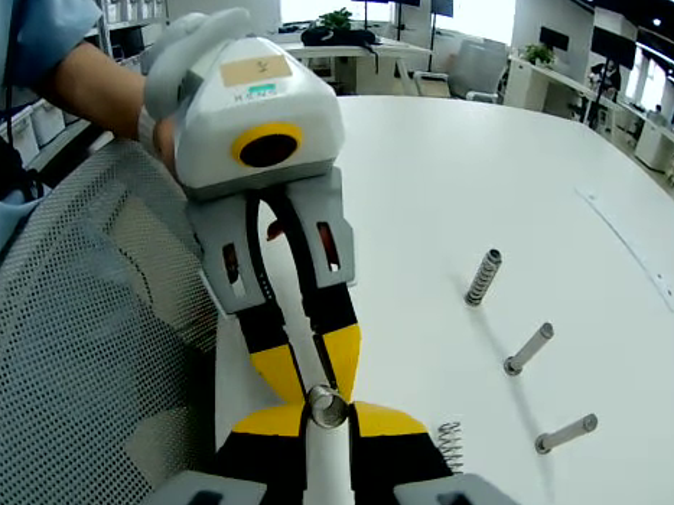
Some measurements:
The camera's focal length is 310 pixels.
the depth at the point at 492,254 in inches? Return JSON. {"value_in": 8.9}
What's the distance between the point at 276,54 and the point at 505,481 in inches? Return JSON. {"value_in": 11.1}
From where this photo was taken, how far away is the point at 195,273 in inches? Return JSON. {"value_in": 11.9}
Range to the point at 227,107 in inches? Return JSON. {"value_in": 3.5}
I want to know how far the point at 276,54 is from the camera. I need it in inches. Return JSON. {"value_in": 3.9}
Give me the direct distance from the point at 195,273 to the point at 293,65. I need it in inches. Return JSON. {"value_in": 10.3}
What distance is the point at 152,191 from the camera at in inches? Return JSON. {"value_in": 10.1}
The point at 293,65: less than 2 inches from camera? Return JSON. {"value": false}
